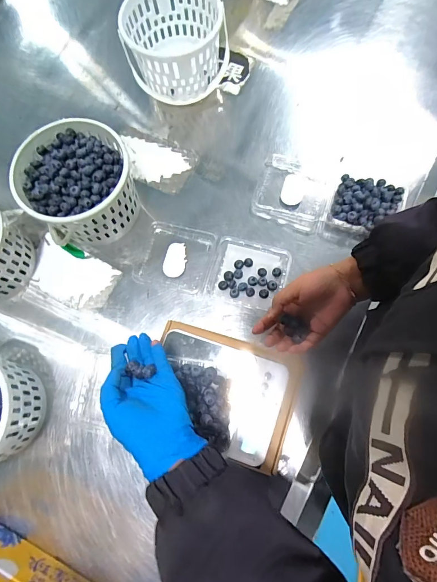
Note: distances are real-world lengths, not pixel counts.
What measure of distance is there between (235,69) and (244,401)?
665 millimetres

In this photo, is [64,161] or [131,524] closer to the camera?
[131,524]

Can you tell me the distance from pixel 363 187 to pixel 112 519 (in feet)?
2.179

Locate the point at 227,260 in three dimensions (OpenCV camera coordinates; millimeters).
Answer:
(17, -53, 596)

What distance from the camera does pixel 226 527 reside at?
0.838 feet

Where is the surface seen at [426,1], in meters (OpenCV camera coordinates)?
(0.464, -0.643, 0.769)

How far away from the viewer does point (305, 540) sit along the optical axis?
0.288 meters

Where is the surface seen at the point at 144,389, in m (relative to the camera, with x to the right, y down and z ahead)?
(-0.079, 0.106, 0.365)

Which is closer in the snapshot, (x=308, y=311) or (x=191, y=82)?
(x=308, y=311)

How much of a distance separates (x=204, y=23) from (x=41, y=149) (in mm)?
401

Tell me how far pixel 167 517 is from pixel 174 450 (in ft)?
0.166

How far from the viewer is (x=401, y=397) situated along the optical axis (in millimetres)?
196

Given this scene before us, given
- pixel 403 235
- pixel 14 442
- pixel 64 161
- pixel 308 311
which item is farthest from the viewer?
pixel 64 161

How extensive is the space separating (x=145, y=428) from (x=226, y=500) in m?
0.097

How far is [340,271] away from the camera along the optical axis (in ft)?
1.364

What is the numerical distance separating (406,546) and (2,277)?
2.049 feet

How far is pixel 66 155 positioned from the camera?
55.2 centimetres

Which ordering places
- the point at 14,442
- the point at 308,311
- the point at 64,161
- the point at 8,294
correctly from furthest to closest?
1. the point at 8,294
2. the point at 64,161
3. the point at 14,442
4. the point at 308,311

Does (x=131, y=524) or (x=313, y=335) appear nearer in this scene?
(x=313, y=335)

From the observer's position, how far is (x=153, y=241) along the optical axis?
625 mm

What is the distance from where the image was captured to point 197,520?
0.851 feet

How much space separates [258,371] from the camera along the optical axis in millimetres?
472

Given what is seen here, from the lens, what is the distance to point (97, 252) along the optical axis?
2.063 feet
